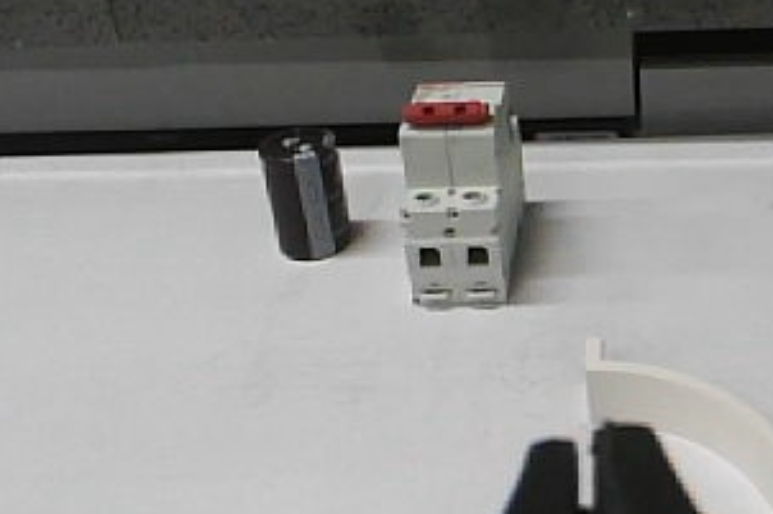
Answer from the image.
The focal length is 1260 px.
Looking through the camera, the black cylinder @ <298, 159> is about 19 inches away.
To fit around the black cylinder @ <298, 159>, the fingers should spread 1 inch.
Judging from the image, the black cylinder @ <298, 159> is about 2 inches long.
